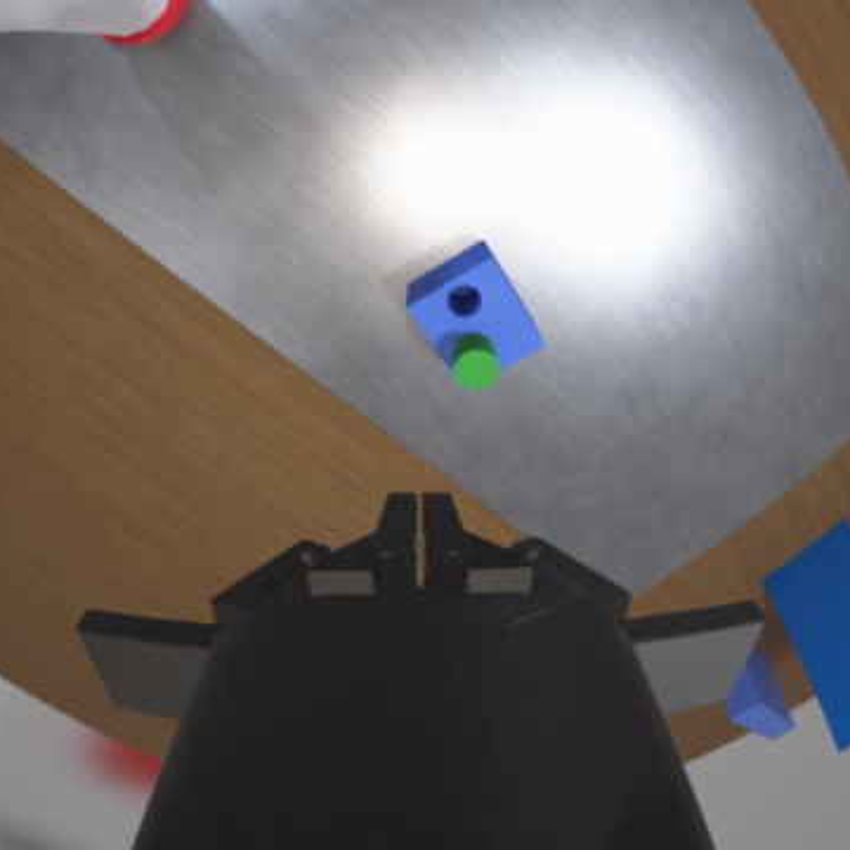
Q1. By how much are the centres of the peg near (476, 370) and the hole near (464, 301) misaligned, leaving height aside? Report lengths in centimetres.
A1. approximately 4.3 cm

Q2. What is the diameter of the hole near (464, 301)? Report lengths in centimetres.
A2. approximately 2.6 cm

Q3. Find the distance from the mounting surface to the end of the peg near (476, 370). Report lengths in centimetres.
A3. approximately 3.2 cm

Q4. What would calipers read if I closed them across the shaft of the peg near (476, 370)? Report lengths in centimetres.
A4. approximately 3.3 cm

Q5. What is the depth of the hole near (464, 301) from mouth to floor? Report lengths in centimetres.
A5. approximately 4.9 cm

